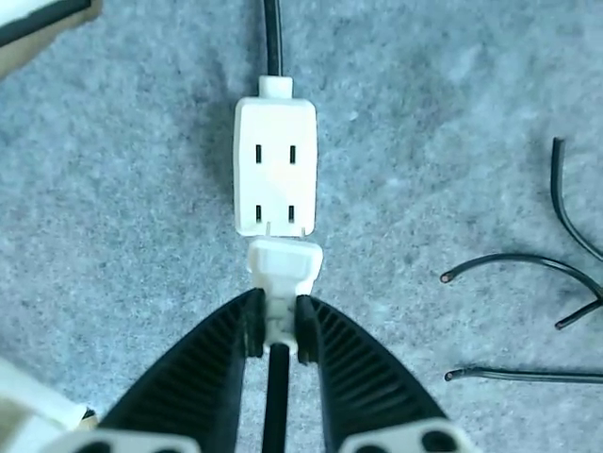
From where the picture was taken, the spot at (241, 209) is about 0.153 m away.
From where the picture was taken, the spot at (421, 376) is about 0.212 m away.
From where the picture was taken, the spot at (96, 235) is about 0.171 m away.
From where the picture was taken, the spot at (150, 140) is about 0.160 m away.
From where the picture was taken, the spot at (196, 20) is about 0.147 m away.
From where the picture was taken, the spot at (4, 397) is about 0.172 m away.
